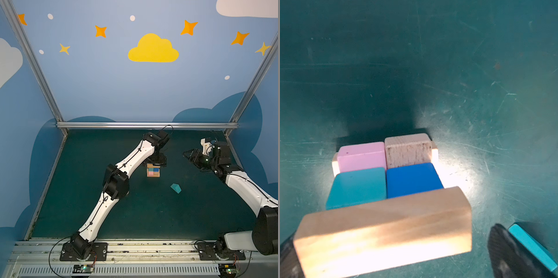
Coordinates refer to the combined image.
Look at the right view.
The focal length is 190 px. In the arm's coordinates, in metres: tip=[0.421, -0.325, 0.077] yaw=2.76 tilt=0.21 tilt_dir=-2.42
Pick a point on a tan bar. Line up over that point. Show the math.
Tan bar: at (383, 231)
Where the gripper would land: (398, 233)
Gap right in the image: about -0.007 m
Gap up in the image: about 0.010 m
Image right, in the arm's axes = (cos(yaw), sin(yaw)) = (cos(2.76), sin(2.76)) = (-0.928, 0.372)
Image up, in the arm's axes = (-sin(yaw), cos(yaw)) = (-0.372, -0.928)
Move = gap right * image right + gap up * image up = -0.007 * (-0.928, 0.372) + 0.010 * (-0.372, -0.928) = (0.003, -0.012) m
Goal = tip + move = (0.421, -0.325) + (0.003, -0.012) = (0.424, -0.337) m
Distance to move = sqrt(0.003^2 + (-0.012)^2) = 0.012 m
Lined up already (within 0.02 m)? 0.012 < 0.02, so yes
